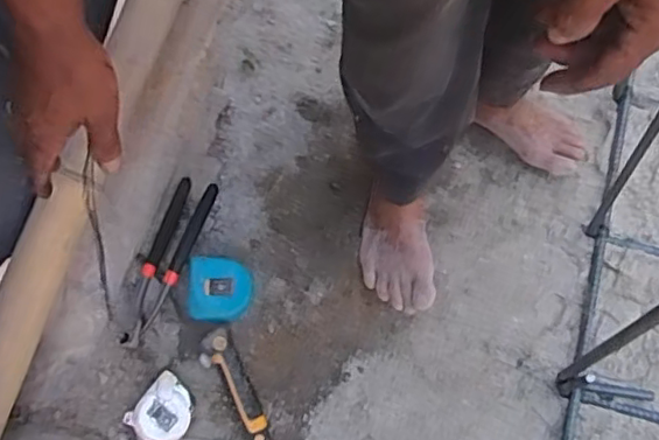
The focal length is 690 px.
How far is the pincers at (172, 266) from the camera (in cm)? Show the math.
Opposite edges: (209, 185), (133, 348)
Real size ~ 21.9 cm
Apparent size = sqrt((209 - 133)**2 + (348 - 185)**2) = 180 px
Depth = focal length * real size / apparent size = 690 * 21.9 / 180 = 83.9 cm
